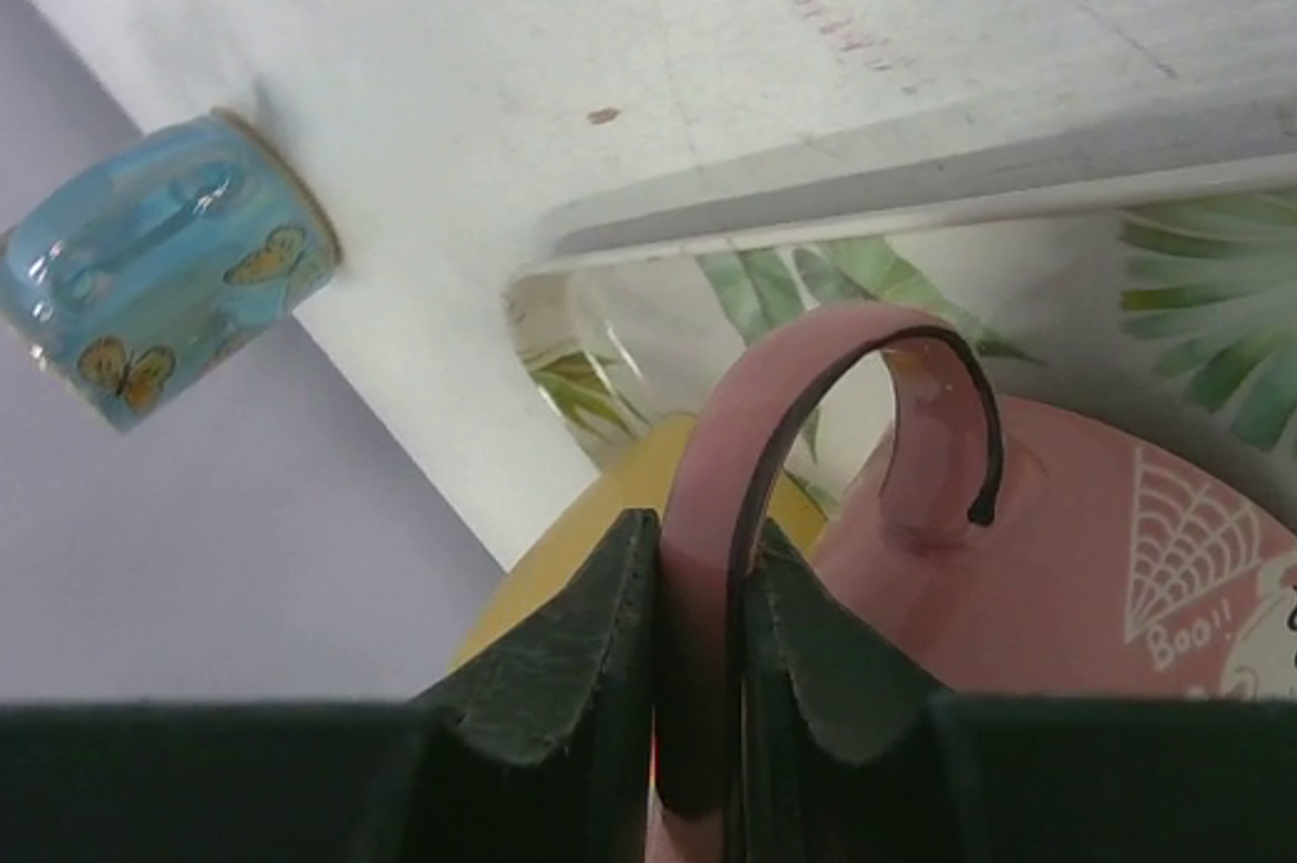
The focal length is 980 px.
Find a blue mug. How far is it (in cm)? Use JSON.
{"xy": [187, 241], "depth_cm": 37.0}
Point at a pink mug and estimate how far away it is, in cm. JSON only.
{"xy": [1030, 546], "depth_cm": 15.5}
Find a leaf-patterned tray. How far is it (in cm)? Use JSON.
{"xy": [1295, 321], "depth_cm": 13.9}
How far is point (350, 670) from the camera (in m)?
0.638
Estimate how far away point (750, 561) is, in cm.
11.8
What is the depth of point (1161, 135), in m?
0.137
